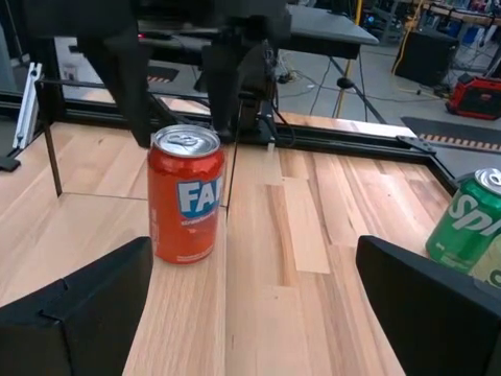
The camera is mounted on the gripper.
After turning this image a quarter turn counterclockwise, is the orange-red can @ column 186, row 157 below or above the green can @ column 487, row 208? below
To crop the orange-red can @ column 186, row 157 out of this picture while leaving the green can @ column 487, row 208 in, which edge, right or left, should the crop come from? left
